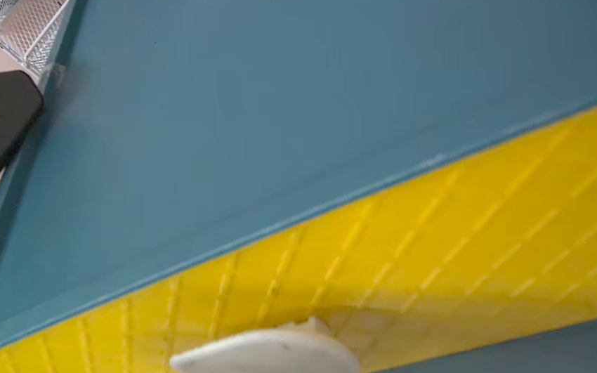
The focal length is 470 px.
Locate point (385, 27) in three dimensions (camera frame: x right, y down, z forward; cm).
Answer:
(1.8, -3.2, 10.2)

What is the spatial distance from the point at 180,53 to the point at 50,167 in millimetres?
58

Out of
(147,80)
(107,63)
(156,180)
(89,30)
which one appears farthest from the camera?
(89,30)

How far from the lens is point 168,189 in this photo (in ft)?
0.368

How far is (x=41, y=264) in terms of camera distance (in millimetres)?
125

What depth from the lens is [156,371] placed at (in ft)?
0.391

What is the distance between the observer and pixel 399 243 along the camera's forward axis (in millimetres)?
83

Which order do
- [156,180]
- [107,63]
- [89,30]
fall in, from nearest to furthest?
[156,180]
[107,63]
[89,30]

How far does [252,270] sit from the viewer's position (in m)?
0.087

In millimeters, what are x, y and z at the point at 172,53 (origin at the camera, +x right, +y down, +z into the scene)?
(-42, -41, 149)

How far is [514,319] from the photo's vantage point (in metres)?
0.108

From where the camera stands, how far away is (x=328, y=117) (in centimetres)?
9.6

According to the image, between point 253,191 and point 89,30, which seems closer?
point 253,191

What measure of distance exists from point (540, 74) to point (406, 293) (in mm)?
44

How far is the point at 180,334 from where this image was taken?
0.105 metres

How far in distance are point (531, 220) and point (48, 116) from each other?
0.167 meters

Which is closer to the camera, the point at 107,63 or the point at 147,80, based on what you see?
the point at 147,80

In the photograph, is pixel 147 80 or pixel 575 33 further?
pixel 147 80

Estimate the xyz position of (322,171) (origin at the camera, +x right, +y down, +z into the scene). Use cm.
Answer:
(0.4, -0.3, 8.7)

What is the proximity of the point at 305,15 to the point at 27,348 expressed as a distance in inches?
4.02

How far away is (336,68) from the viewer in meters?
0.103

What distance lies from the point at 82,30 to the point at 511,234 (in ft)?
0.639

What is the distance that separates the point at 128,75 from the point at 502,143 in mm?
129
